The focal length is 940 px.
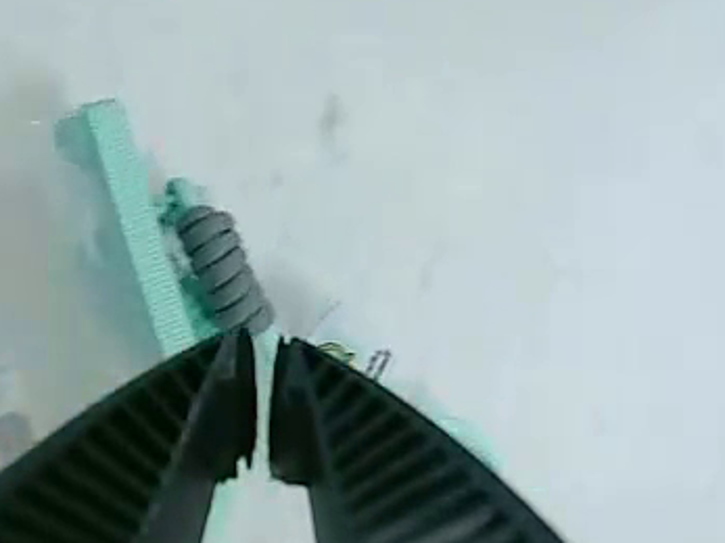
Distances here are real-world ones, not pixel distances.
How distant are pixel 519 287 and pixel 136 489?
243 mm

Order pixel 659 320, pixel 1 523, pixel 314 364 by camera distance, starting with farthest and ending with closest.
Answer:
pixel 659 320 > pixel 314 364 > pixel 1 523

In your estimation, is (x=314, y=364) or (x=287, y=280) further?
(x=287, y=280)

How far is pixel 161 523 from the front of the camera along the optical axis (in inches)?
3.98

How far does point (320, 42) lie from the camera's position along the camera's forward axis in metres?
0.328

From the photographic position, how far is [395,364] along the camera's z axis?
30.5cm

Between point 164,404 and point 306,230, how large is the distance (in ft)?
0.630

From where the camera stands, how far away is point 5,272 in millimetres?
268

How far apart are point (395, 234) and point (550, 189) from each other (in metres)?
0.065

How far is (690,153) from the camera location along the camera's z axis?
0.372 metres

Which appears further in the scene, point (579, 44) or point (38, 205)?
point (579, 44)

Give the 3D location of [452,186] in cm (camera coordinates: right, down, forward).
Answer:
(3.1, -3.0, 33.1)

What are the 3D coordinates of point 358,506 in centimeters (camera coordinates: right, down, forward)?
(-0.1, 2.4, 9.9)

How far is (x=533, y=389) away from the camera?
0.320 metres

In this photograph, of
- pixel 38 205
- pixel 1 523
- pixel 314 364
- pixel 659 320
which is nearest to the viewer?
pixel 1 523

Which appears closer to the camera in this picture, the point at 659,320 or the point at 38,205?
the point at 38,205

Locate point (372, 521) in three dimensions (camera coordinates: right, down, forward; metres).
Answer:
(0.001, 0.025, 0.096)

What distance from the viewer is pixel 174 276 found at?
244 millimetres

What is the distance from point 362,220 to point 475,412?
72 millimetres

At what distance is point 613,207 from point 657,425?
0.257 ft

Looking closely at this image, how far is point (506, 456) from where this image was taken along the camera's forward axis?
309mm

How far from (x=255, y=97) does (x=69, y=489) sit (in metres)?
0.230

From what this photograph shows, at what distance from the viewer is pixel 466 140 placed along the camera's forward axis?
0.339m
